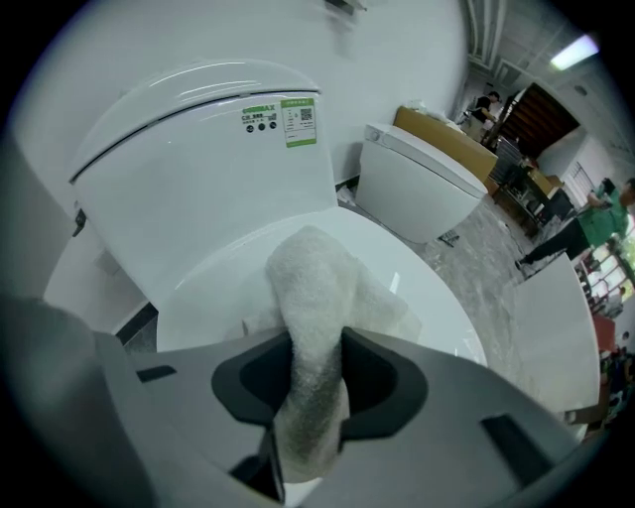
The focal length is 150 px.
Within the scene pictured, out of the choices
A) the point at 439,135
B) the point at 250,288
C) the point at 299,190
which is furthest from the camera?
the point at 439,135

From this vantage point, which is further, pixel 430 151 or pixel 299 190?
pixel 430 151

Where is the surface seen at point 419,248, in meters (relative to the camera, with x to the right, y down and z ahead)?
(0.605, -0.038, 0.824)

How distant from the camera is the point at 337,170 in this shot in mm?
860

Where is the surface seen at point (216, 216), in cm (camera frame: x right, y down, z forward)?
(-15.7, -5.8, 19.8)

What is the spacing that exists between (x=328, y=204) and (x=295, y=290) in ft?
0.79

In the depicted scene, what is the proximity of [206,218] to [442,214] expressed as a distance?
881 millimetres

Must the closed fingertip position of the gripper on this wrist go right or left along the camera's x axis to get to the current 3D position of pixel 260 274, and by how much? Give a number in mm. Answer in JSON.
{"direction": "left", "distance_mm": 55}

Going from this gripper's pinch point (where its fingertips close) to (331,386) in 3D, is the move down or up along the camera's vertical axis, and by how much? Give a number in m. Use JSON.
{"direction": "down", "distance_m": 0.041}

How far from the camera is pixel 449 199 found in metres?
0.53

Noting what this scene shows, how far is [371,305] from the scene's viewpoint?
116 millimetres

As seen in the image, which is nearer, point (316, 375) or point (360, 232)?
point (316, 375)

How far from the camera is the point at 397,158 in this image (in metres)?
0.60

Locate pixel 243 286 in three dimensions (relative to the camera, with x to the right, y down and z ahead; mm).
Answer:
(-77, 31, 139)

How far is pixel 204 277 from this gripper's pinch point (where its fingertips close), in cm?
12.2

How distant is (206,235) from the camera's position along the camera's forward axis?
0.20 m

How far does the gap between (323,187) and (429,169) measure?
1.898ft

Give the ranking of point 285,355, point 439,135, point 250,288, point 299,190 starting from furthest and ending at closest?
point 439,135
point 299,190
point 250,288
point 285,355

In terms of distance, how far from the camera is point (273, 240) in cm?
16.9

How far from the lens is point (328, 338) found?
0.302 feet

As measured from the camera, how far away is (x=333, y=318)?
9.7 cm

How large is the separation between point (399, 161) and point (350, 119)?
1.148 ft

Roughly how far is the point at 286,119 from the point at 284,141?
32 mm

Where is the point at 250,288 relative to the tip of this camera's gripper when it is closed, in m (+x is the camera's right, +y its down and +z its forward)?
(-0.062, -0.020, 0.033)

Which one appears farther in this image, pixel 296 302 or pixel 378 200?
pixel 378 200

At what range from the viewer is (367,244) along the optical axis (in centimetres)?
19.4

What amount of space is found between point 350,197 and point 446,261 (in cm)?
77.2
